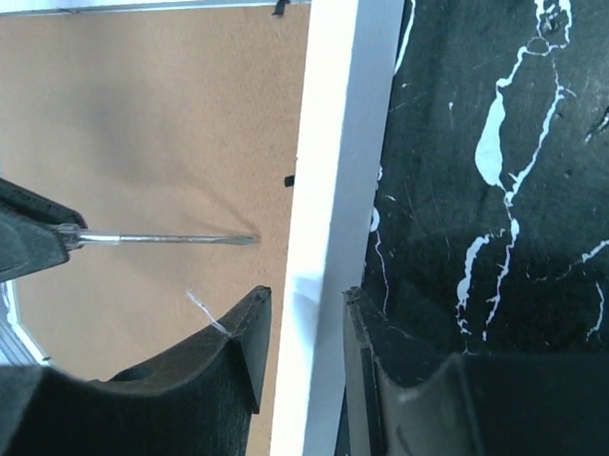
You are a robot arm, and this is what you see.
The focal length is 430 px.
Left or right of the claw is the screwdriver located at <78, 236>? Left
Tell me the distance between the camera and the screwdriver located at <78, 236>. 0.164 m
